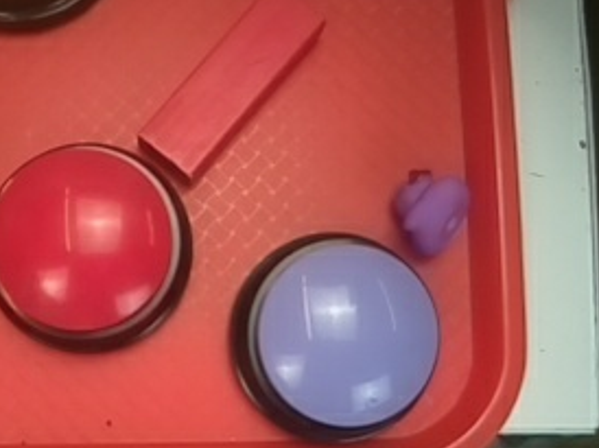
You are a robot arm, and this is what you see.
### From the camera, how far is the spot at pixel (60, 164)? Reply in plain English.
The distance from the camera to the spot at pixel (60, 164) is 27 cm.

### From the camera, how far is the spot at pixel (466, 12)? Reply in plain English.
The distance from the camera to the spot at pixel (466, 12) is 36 cm.

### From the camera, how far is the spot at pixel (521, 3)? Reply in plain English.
The distance from the camera to the spot at pixel (521, 3) is 37 cm.

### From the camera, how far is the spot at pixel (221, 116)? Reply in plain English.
The distance from the camera to the spot at pixel (221, 116) is 31 cm.

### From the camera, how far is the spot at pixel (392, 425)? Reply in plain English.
The distance from the camera to the spot at pixel (392, 425) is 30 cm.

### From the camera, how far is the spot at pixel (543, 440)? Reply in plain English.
The distance from the camera to the spot at pixel (543, 440) is 32 cm.

